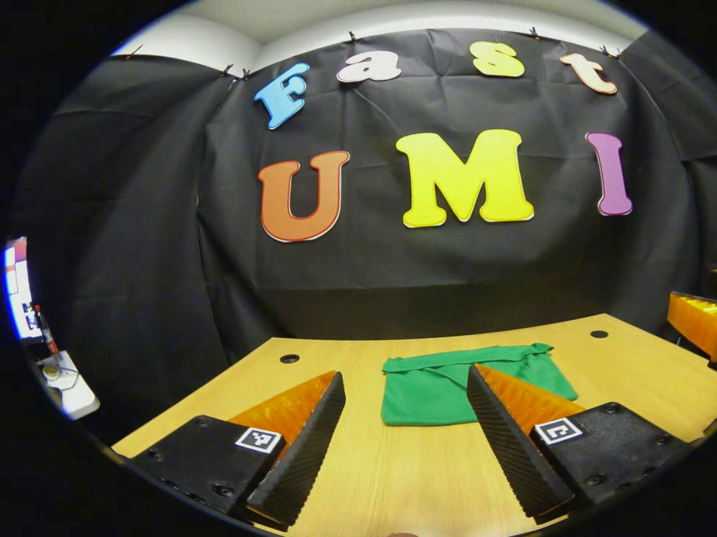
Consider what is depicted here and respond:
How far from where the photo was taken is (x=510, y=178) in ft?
1.551

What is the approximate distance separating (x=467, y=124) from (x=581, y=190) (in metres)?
0.389

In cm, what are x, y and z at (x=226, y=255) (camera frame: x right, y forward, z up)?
(-41.9, 67.3, 4.6)

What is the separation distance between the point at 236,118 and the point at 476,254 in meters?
0.948

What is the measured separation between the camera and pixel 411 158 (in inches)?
21.05

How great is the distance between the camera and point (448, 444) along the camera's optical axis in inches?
8.64

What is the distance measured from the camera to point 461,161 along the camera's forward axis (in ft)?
1.659

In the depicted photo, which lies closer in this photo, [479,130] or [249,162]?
[479,130]

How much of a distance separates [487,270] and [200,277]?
2.831 ft

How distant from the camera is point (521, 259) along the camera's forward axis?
1.618 ft

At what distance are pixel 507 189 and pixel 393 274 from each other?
37.7cm

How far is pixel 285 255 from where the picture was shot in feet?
2.090

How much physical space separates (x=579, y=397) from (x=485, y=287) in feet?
1.225

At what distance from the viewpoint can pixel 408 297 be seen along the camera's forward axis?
56.5 cm

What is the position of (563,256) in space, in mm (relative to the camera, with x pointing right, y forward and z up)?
(533, 459, 38)

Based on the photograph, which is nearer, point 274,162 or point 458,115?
point 458,115

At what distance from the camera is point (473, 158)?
0.494 meters

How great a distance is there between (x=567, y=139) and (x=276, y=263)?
3.219 feet

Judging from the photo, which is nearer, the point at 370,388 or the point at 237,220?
the point at 370,388

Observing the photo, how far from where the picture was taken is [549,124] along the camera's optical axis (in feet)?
1.381

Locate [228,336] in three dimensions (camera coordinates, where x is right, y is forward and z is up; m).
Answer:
(-0.455, 0.706, -0.256)
